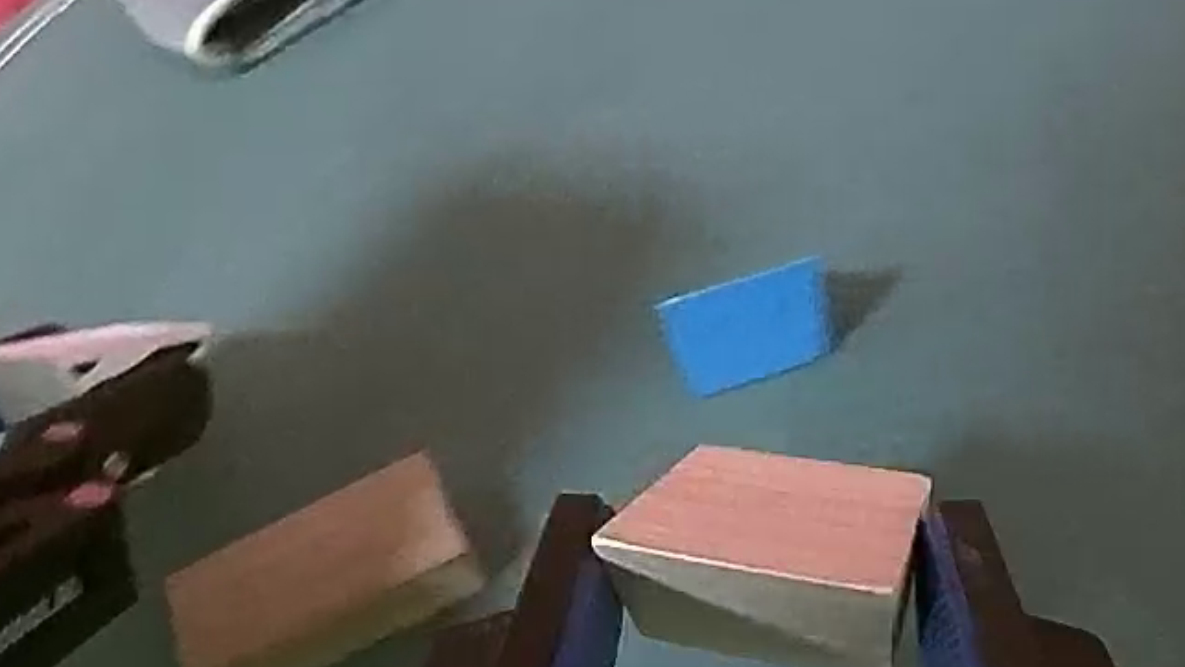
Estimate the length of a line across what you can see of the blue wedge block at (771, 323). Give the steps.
Real size ≈ 3.3 cm
Endpoints: (669, 354), (832, 305)
Size in pixels = √((832 − 669)² + (354 − 305)²) = 170 px
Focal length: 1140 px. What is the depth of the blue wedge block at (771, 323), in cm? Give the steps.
Depth = focal length × real size ÷ size in pixels = 1140 × 3.3 ÷ 170 = 22.1 cm
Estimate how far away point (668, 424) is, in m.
0.220
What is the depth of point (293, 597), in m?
0.183
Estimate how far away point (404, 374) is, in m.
0.244
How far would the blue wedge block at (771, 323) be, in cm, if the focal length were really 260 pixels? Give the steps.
Depth = focal length × real size ÷ size in pixels = 260 × 3.3 ÷ 170 = 5.0 cm
